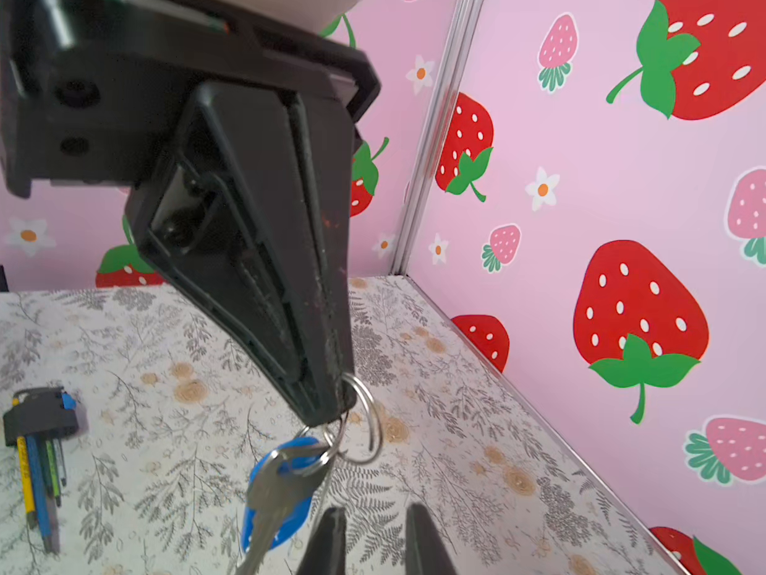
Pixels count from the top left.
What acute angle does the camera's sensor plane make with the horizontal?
Approximately 62 deg.
